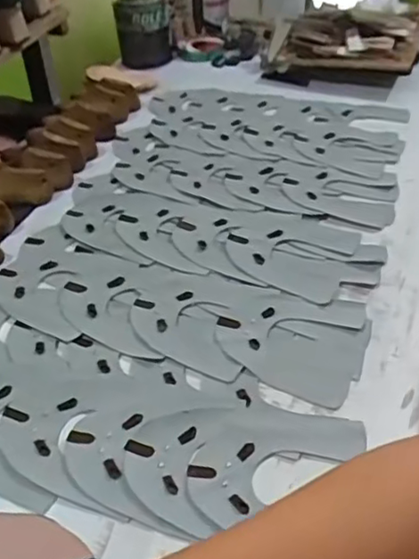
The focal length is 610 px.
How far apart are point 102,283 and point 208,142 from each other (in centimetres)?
38.0

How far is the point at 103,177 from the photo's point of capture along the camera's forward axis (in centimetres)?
97.3

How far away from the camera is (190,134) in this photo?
1.065m

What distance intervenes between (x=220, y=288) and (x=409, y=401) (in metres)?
0.272

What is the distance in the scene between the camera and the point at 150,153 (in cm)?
103.4

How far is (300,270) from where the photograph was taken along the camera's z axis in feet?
2.540

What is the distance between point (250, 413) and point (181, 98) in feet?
2.455

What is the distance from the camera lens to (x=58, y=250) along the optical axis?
83.1 cm

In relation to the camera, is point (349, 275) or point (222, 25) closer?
point (349, 275)

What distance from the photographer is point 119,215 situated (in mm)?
891

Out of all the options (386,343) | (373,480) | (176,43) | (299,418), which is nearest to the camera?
(373,480)

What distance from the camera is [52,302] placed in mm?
754

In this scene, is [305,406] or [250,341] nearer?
[305,406]

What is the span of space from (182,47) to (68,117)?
1.379 ft

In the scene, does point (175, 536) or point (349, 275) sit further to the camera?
point (349, 275)

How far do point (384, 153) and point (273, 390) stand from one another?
20.97 inches

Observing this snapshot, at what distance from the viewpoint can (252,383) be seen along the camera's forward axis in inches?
25.19

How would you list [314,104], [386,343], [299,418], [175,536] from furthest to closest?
[314,104]
[386,343]
[299,418]
[175,536]

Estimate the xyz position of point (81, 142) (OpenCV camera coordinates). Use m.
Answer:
(-0.202, -0.217, 0.993)

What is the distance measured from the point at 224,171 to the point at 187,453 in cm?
52.0

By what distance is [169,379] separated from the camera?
65.8 centimetres

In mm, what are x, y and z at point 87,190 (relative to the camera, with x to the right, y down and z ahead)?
(-184, -135, 947)

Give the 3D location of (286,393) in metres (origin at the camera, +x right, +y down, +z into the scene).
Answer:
(0.081, 0.120, 0.630)
